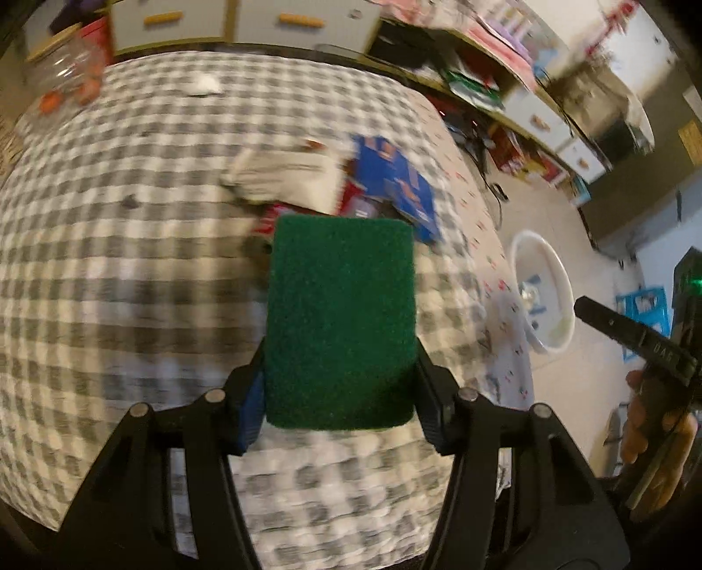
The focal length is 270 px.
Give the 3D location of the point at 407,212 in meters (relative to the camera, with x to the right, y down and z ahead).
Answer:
(0.048, -0.045, 0.184)

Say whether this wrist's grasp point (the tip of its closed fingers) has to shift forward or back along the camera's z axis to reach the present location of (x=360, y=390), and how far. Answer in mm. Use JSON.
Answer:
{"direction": "back", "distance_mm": 39}

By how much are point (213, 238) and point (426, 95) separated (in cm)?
93.1

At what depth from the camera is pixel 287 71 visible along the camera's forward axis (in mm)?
284

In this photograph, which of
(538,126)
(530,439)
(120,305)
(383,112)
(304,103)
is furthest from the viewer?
(538,126)

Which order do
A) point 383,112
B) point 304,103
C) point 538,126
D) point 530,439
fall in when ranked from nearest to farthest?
point 530,439 → point 304,103 → point 383,112 → point 538,126

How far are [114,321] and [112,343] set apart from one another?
0.62 inches

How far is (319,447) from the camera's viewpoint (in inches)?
5.99

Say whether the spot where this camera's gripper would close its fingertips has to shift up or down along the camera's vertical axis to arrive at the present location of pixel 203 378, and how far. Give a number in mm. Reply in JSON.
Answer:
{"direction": "down", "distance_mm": 31}

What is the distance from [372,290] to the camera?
0.099 meters

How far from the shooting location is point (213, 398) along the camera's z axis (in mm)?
71

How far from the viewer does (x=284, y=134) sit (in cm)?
24.0

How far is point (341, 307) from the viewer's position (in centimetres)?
9.7

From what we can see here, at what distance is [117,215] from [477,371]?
1.094 ft

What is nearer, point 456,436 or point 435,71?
point 456,436

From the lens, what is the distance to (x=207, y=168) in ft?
0.662

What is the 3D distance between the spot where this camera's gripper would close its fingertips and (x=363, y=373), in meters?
0.039

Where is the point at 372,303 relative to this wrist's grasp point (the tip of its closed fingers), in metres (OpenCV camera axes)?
(0.012, -0.025, -0.033)

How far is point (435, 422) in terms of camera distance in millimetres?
69

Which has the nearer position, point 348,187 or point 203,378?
point 203,378

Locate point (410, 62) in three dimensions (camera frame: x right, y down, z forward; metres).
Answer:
(0.215, -0.650, 0.613)

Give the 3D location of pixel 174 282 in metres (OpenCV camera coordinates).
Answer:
(-0.115, 0.005, 0.163)

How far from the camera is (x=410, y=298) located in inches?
3.90

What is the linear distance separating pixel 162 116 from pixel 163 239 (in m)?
0.154

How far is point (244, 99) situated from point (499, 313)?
1.198ft

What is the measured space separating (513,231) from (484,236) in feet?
2.350

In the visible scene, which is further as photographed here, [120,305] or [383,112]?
[383,112]
